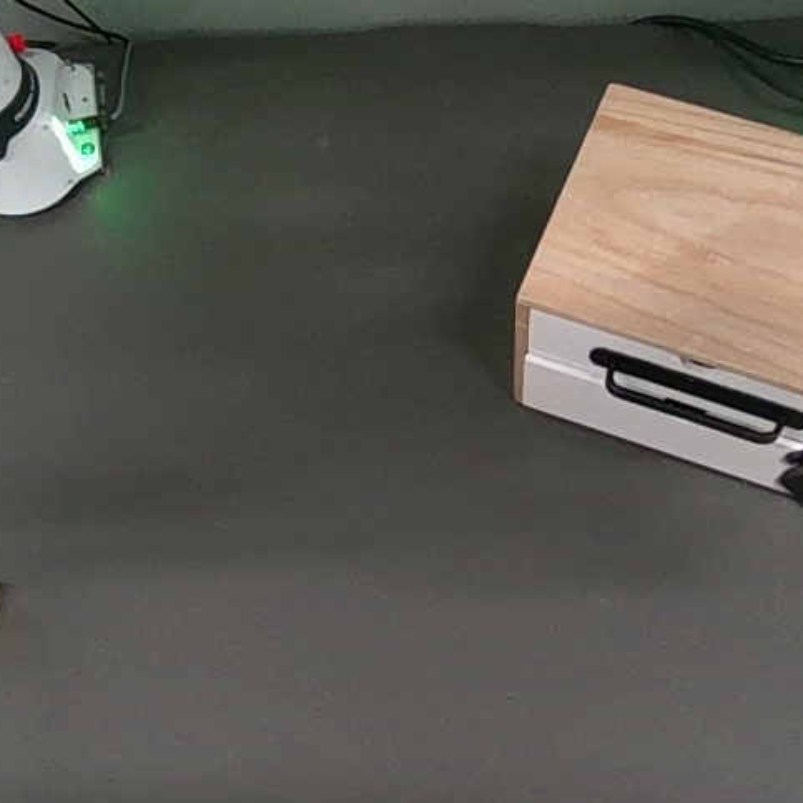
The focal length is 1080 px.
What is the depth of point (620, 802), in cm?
101.1
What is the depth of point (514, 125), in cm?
127.4
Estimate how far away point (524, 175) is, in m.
1.247
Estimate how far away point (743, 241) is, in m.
0.968
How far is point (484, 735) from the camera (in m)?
1.036
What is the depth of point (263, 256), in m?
1.233
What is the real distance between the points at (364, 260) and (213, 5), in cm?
40.3
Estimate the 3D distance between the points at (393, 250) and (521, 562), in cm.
39.1
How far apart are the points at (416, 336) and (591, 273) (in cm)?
27.9
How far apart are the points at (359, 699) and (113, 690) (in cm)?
24.4
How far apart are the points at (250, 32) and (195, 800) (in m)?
0.931
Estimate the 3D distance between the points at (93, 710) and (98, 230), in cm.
56.0
